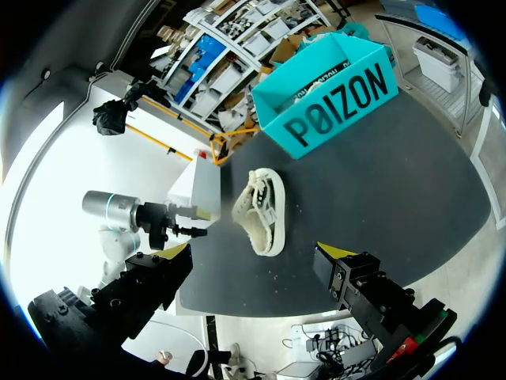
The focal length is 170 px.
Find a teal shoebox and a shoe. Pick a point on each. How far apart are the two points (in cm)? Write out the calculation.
Teal shoebox: at (299, 116), depth ~ 36.2 cm
Shoe: at (258, 207), depth ~ 39.3 cm
Difference across the image ~ 23.6 cm
Depth difference = 39.3 - 36.2 = 3.1 cm
Distance = sqrt(difference across the image**2 + depth difference**2) = sqrt(23.6**2 + 3.1**2) = 23.8 cm
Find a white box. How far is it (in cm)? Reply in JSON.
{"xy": [257, 43], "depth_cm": 146.8}
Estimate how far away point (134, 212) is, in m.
0.329
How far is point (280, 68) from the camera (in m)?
0.483
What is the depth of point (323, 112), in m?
0.349
